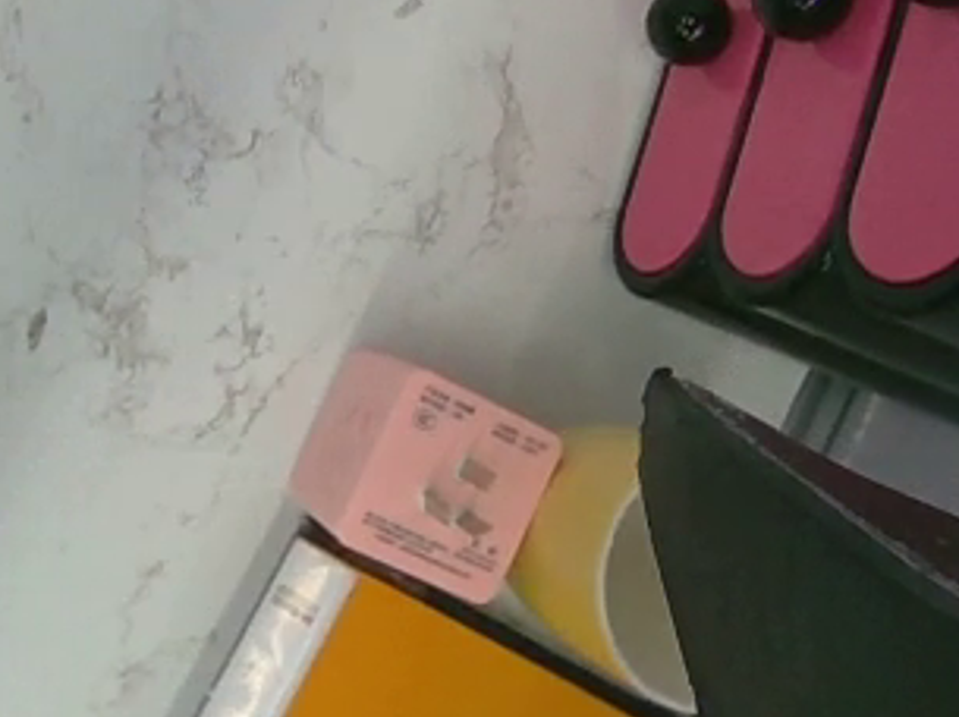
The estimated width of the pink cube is 3 inches.
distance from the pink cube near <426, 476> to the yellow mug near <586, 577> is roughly 2 inches
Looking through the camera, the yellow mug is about 14 inches away.
